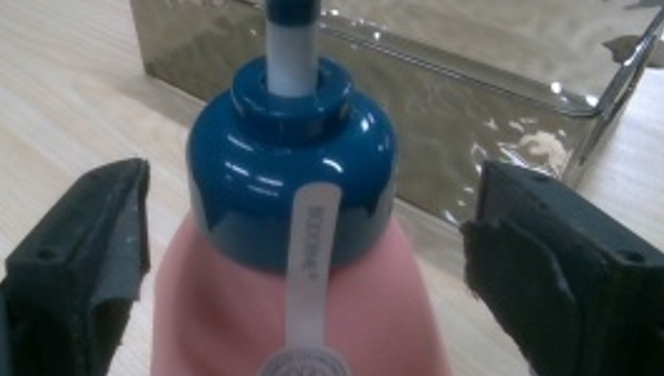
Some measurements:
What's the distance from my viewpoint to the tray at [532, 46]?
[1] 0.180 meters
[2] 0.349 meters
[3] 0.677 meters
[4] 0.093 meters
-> 2
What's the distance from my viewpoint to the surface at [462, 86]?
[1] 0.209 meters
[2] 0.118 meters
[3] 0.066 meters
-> 1
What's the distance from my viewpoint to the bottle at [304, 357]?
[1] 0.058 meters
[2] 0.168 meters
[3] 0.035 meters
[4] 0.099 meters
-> 4
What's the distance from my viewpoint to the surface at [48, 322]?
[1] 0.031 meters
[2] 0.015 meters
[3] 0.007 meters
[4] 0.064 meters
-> 4
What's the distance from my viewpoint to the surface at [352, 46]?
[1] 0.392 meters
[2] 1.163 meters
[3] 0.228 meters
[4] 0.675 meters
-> 3
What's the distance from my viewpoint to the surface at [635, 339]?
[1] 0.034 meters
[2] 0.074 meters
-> 2
